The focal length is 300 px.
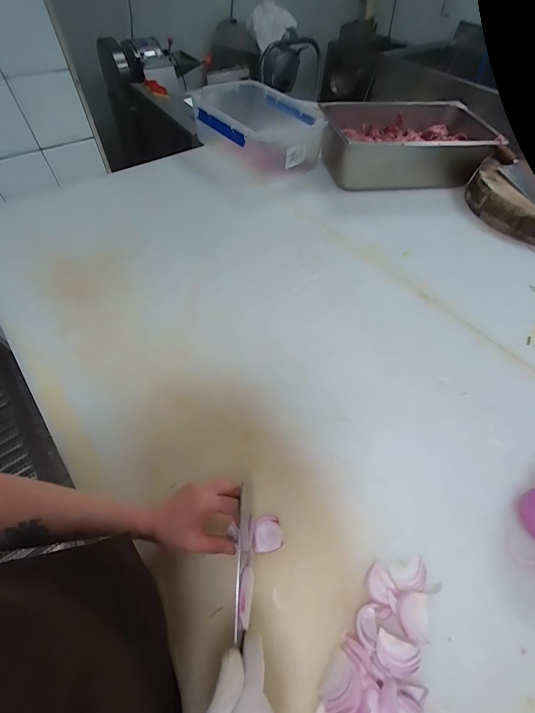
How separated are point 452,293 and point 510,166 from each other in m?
0.549

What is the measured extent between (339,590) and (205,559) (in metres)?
0.186

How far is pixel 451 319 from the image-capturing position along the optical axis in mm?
667

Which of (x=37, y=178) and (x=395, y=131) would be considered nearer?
(x=37, y=178)

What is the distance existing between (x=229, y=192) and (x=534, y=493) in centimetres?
110.7

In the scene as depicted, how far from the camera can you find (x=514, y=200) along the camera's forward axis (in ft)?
2.759

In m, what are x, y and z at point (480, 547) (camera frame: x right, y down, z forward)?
(0.307, 0.276, 0.439)

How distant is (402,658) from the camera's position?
1.201 ft

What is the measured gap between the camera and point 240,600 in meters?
0.328

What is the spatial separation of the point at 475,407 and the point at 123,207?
116.3cm

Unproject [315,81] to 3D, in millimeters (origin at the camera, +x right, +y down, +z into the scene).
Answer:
(326, -1853, 2051)

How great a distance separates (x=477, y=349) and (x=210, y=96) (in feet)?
3.983

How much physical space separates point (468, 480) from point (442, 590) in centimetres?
16.4

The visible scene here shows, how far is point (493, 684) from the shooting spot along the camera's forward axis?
1.214 feet

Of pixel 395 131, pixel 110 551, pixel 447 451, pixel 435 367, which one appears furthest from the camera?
pixel 395 131

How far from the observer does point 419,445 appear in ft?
1.699

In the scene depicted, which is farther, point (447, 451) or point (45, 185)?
point (45, 185)

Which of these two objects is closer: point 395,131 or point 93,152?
point 93,152

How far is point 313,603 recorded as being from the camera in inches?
16.09

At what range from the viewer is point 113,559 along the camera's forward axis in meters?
0.261

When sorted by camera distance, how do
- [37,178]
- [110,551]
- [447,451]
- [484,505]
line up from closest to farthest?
1. [110,551]
2. [484,505]
3. [447,451]
4. [37,178]

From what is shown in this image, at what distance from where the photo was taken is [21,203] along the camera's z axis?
2.799ft

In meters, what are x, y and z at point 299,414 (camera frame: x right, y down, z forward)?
(0.058, 0.103, 0.544)
